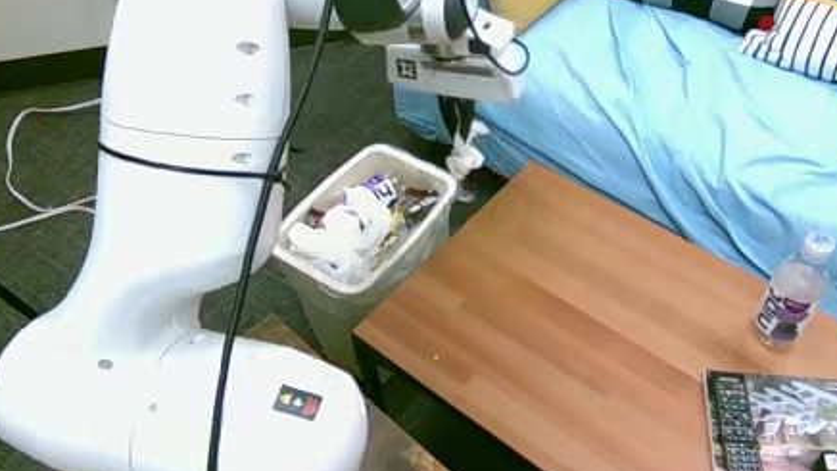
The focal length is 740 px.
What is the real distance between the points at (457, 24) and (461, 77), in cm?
17.1
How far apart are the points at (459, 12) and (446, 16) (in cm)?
1.7
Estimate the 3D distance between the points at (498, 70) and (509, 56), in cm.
2.4
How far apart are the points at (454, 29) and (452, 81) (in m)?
0.178
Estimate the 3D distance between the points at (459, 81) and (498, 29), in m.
0.096
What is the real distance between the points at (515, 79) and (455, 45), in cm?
9.6
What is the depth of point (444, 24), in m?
0.868
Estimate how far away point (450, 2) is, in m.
0.854
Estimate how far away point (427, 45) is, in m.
0.999
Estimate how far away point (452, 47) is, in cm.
98.6
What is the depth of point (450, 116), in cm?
110.2
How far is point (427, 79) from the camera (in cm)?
106.8
